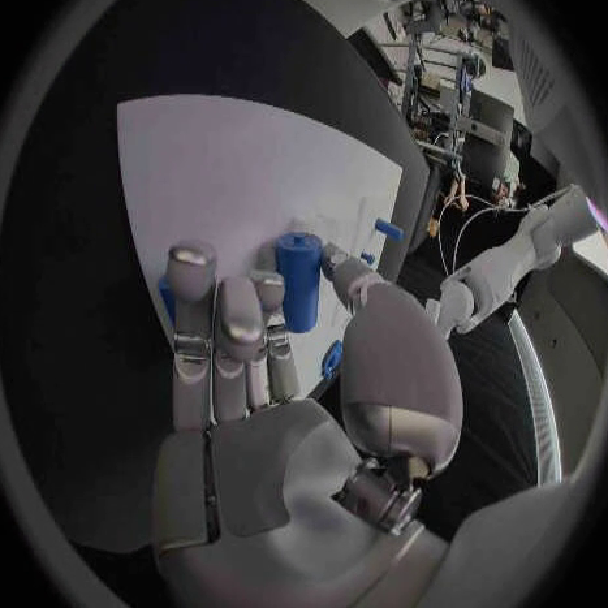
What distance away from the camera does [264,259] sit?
5.28 inches

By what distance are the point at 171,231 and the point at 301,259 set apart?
0.087 m

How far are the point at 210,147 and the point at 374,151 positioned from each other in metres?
0.201

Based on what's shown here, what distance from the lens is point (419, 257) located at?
249.9 cm

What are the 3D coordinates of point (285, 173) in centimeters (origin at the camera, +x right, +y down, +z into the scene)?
(-1.3, -7.6, 11.3)

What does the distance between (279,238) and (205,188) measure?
2.48 inches

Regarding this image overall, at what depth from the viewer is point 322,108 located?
10.6 cm

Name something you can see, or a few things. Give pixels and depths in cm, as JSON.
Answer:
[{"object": "blue cylinder", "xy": [300, 281], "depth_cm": 13.5}]

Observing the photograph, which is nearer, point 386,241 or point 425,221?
point 386,241

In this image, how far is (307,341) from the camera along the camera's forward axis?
0.823 ft

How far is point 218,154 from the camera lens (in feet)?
0.248

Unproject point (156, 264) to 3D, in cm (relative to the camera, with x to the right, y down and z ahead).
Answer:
(-8.2, -1.7, 7.6)

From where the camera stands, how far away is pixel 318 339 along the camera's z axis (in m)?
0.275

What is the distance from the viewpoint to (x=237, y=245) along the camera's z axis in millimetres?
111

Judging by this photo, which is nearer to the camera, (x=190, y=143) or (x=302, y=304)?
(x=190, y=143)

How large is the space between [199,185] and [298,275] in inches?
3.30

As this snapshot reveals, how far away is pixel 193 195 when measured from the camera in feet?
0.251

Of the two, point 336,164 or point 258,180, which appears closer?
point 258,180
